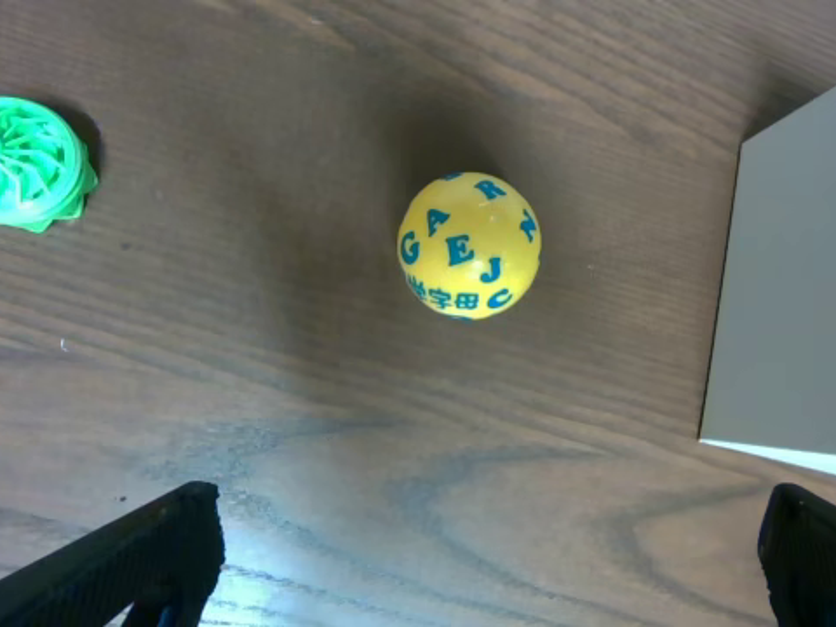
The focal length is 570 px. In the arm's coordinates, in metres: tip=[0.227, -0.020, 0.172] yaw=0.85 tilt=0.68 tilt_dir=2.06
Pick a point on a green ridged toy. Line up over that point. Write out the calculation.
Green ridged toy: at (9, 164)
Going straight down, the gripper lands at: (374, 446)
Gap right in the image ≈ -0.151 m
Gap up in the image ≈ 0.112 m
Image right, in the arm's axes = (cos(yaw), sin(yaw)) = (cos(0.85), sin(0.85)) = (0.660, 0.751)
Image up, in the arm's axes = (-sin(yaw), cos(yaw)) = (-0.751, 0.660)
Move = gap right · image right + gap up · image up = -0.151 · (0.660, 0.751) + 0.112 · (-0.751, 0.660) = (-0.184, -0.039) m
Goal = tip + move = (0.227, -0.020) + (-0.184, -0.039) = (0.043, -0.059) m
Distance to move = √((-0.184)² + (-0.039)²) = 0.188 m
Lined up to begin with (within 0.02 m)? 0.188 ≥ 0.02, so no
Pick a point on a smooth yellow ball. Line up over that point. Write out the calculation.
Smooth yellow ball: at (469, 234)
Going straight down, the gripper lands at: (374, 446)
Gap right in the image ≈ 0.029 m
Gap up in the image ≈ 0.088 m
Image right, in the arm's axes = (cos(yaw), sin(yaw)) = (cos(0.85), sin(0.85)) = (0.660, 0.751)
Image up, in the arm's axes = (-sin(yaw), cos(yaw)) = (-0.751, 0.660)
Move = gap right · image right + gap up · image up = 0.029 · (0.660, 0.751) + 0.088 · (-0.751, 0.660) = (-0.047, 0.080) m
Goal = tip + move = (0.227, -0.020) + (-0.047, 0.080) = (0.180, 0.060) m
Distance to move = √((-0.047)² + 0.080²) = 0.093 m
Lined up to begin with (within 0.02 m)? 0.093 ≥ 0.02, so no
